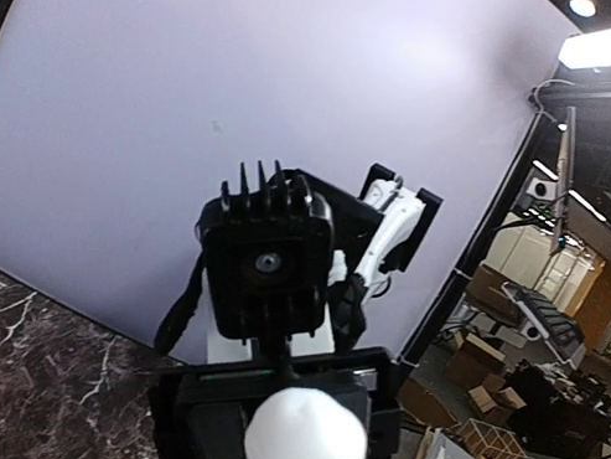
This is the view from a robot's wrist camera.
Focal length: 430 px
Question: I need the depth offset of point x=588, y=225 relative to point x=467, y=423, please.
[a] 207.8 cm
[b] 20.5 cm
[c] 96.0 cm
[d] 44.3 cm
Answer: a

